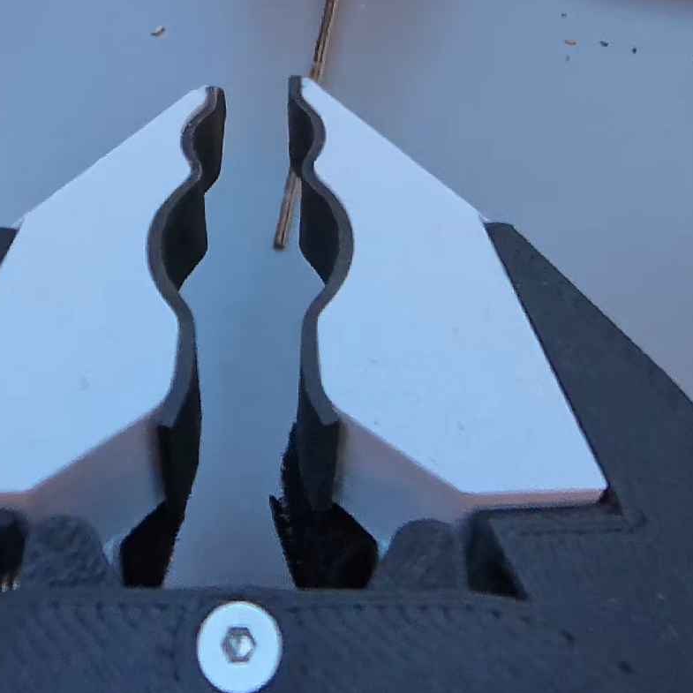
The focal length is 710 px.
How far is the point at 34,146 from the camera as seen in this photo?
19.6 centimetres

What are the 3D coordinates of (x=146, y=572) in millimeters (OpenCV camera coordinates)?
(-44, 45, 166)

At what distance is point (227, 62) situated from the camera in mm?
207

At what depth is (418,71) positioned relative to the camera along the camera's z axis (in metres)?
0.21

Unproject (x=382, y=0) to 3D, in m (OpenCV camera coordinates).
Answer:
(0.013, -0.114, 0.215)

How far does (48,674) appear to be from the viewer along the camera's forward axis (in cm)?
5.5

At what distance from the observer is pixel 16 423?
0.07m

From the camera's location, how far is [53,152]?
0.643ft

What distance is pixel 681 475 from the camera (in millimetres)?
75

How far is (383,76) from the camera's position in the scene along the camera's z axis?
0.676 ft

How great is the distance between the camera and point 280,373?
17.9cm

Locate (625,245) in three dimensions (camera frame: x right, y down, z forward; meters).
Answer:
(0.070, -0.029, 0.191)
